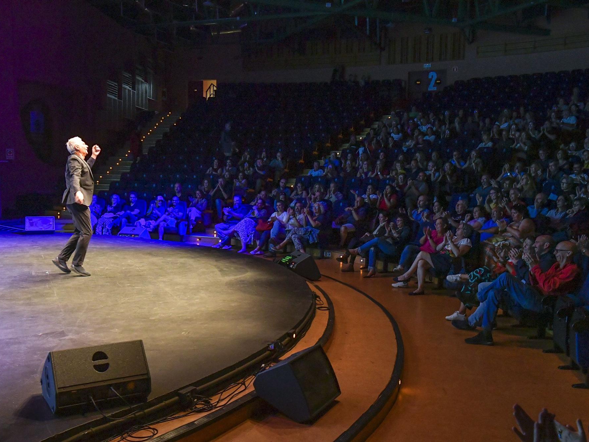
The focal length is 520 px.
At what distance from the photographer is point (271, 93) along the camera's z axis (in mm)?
13825

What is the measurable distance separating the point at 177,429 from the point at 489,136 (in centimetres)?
752

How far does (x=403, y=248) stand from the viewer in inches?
249

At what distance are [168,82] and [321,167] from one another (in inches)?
385

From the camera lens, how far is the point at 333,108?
499 inches

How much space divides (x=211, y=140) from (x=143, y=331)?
29.2ft

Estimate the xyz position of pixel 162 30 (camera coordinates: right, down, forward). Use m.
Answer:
(-3.98, -5.72, 15.55)

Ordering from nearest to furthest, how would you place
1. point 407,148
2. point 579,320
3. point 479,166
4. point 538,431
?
1. point 538,431
2. point 579,320
3. point 479,166
4. point 407,148

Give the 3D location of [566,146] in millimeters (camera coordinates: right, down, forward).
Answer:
(4107, -1122, 7967)

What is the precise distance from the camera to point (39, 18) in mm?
10652

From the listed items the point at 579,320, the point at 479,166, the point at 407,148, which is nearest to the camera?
the point at 579,320

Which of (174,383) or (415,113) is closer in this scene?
(174,383)

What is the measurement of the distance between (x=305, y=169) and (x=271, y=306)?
678 cm

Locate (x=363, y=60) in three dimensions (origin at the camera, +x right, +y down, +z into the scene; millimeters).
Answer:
(2048, -4768, 15552)

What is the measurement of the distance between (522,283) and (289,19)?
13388mm

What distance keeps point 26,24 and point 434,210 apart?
356 inches

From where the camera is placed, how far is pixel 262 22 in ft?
52.2

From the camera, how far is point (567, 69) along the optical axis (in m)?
12.7

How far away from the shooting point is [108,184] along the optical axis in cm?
1215

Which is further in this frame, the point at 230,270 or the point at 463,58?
the point at 463,58

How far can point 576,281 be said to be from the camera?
3.70 m

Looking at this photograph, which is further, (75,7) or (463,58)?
(463,58)

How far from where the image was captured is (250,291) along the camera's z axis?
14.4 feet
